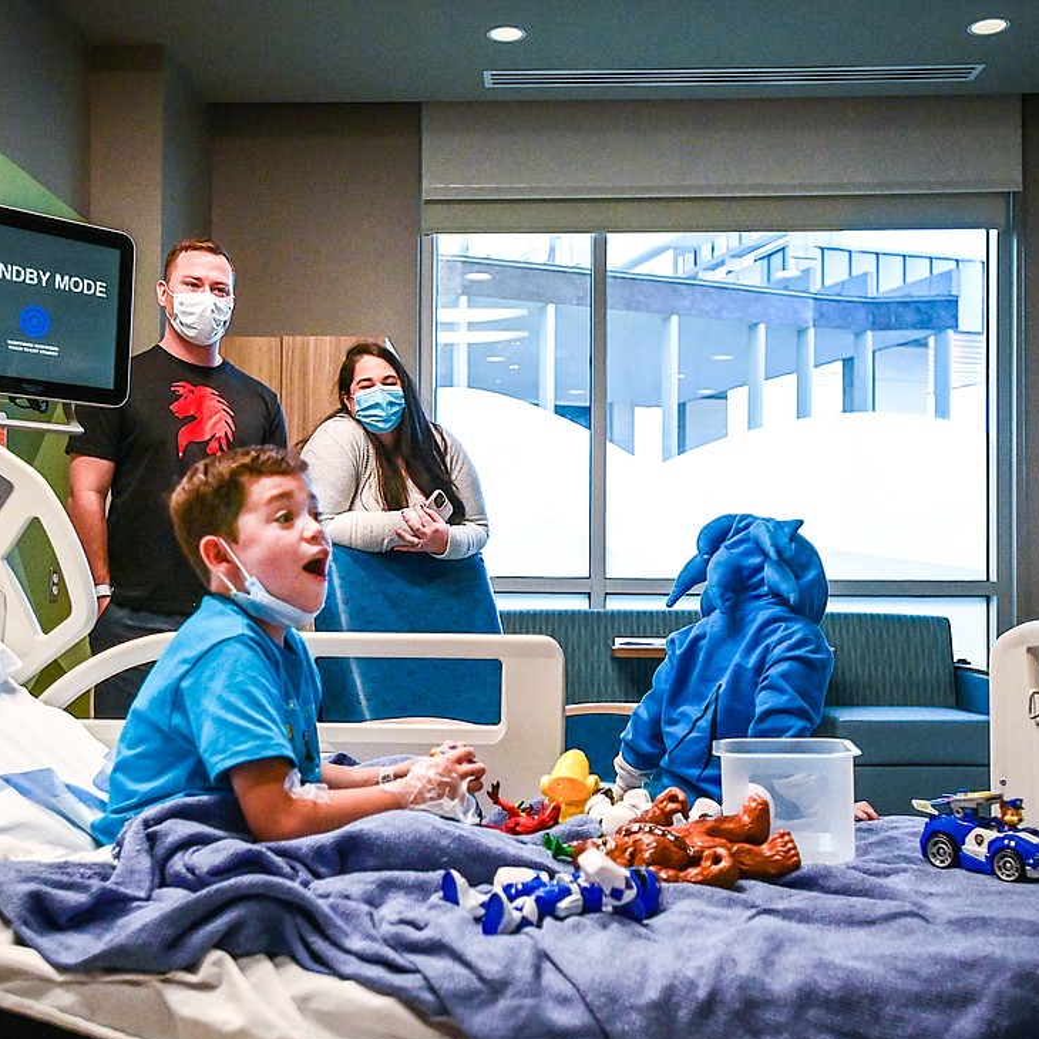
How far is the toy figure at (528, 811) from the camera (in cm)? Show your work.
Endpoints: (486, 793), (559, 816)
Physical size ≈ 10.4 cm
Size in pixels = sqrt((559 - 486)^2 + (816 - 793)^2) = 77 px
Focal length ≈ 1270 px
Distance from the camera = focal length * physical size / size in pixels = 1270 * 10.4 / 77 = 171.5 cm
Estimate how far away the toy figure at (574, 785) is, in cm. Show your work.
Endpoints: (554, 764), (585, 811)
Physical size ≈ 8.0 cm
Size in pixels = sqrt((585 - 554)^2 + (811 - 764)^2) = 56 px
Distance from the camera = focal length * physical size / size in pixels = 1270 * 8.0 / 56 = 181.4 cm
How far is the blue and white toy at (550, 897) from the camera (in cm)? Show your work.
Endpoints: (442, 898), (657, 877)
Physical size ≈ 21.4 cm
Size in pixels = sqrt((657 - 442)^2 + (898 - 877)^2) = 216 px
Distance from the camera = focal length * physical size / size in pixels = 1270 * 21.4 / 216 = 125.8 cm
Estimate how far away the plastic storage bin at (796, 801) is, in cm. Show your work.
Endpoints: (721, 801), (854, 801)
Physical size ≈ 17.2 cm
Size in pixels = 854 - 721 = 133 px
Distance from the camera = focal length * physical size / size in pixels = 1270 * 17.2 / 133 = 164.2 cm
